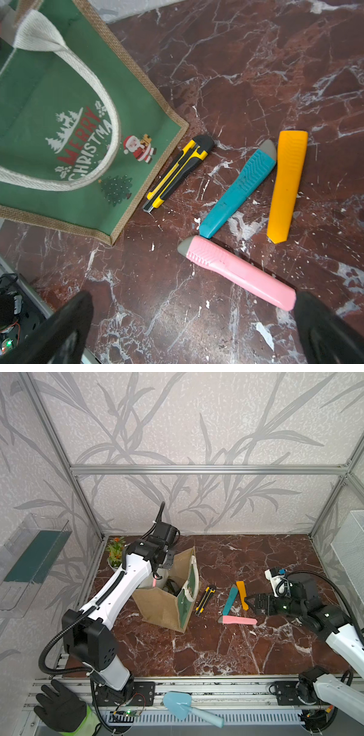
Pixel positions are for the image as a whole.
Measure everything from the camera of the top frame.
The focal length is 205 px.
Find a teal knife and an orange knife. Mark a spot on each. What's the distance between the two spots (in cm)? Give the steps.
Teal knife: at (238, 192), depth: about 28.4 cm
Orange knife: at (286, 185), depth: about 26.0 cm
Gap across the image: about 5.6 cm
Depth gap = 28.4 - 26.0 = 2.4 cm
Total distance = sqrt(gap across the image^2 + depth gap^2) = sqrt(5.6^2 + 2.4^2) = 6.1 cm
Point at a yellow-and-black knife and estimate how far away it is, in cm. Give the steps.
Position in the image: (178, 171)
Opposite edges: (142, 209), (209, 136)
Size in pixels = sqrt((209 - 142)^2 + (209 - 136)^2) = 99 px
True size: about 16.3 cm
Depth = focal length * true size / size in pixels = 205 * 16.3 / 99 = 33.8 cm
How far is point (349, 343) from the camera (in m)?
0.064
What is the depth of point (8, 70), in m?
0.190
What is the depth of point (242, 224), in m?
0.283
